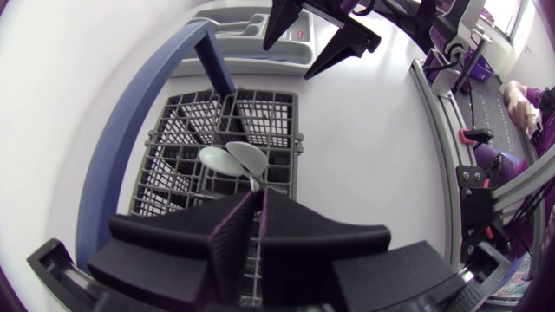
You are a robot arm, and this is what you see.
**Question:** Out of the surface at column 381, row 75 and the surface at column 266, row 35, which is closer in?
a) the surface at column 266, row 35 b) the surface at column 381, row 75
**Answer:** a

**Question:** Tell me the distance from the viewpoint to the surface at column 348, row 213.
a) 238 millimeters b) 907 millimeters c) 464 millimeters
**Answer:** a

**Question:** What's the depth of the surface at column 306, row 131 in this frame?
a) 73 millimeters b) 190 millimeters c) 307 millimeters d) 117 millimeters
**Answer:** c

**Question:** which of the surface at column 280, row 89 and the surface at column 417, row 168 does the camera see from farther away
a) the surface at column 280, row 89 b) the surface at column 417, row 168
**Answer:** a

